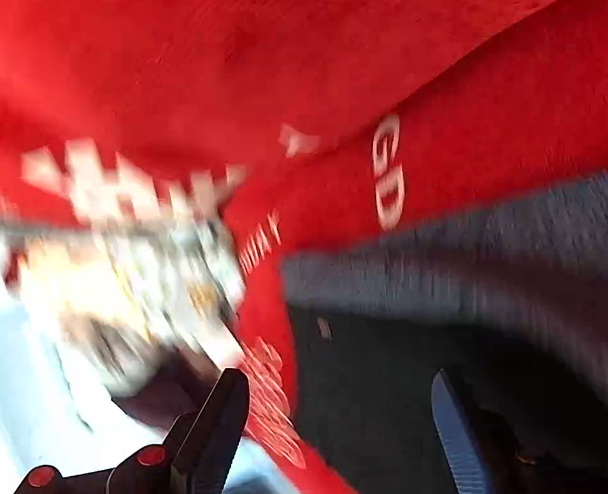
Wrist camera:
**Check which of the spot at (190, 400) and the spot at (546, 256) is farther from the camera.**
The spot at (190, 400)

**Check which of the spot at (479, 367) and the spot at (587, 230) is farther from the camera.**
The spot at (479, 367)

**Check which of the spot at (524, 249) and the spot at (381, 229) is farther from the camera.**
The spot at (381, 229)

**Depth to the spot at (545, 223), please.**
Around 108 millimeters

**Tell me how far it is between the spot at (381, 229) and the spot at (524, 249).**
Around 89 millimeters

